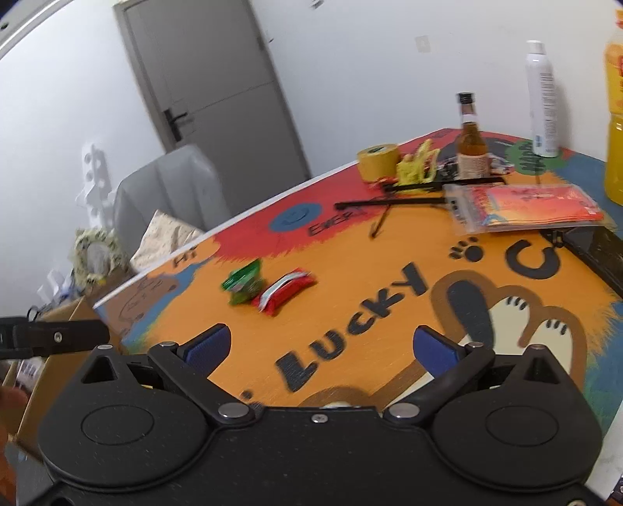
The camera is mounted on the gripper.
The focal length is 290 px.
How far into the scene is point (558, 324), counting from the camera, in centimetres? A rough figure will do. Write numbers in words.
Eighteen centimetres.

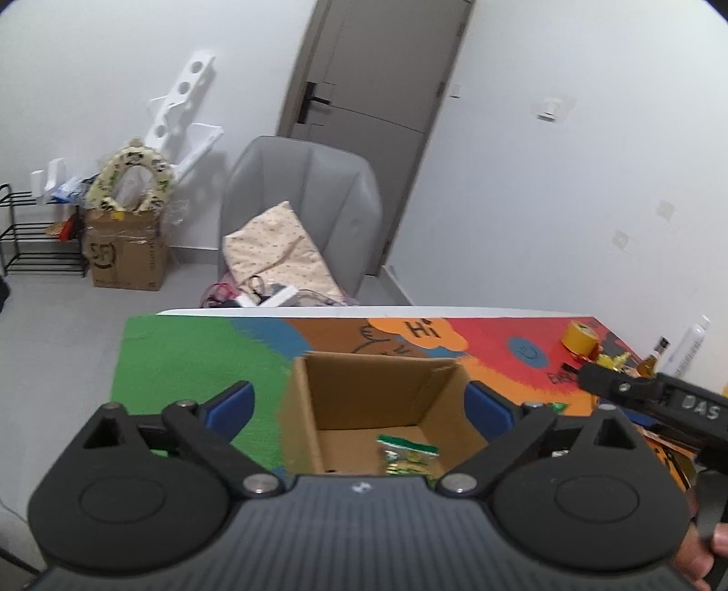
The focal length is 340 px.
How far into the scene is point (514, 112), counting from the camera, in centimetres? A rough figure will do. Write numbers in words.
One hundred twenty-four centimetres.

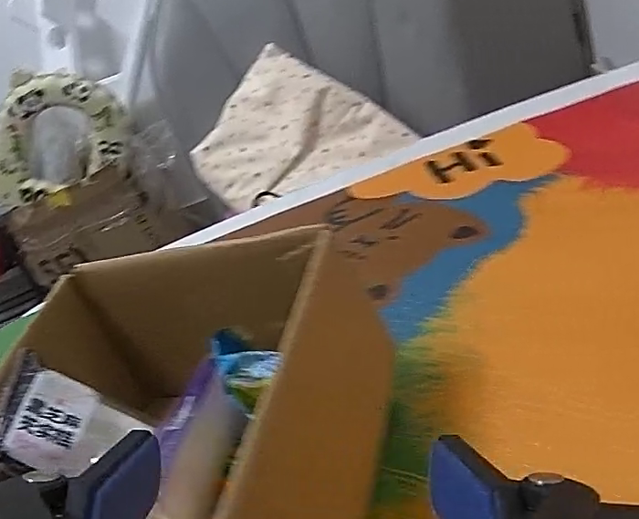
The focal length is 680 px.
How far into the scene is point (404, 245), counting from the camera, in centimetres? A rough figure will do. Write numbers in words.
Forty-four centimetres.

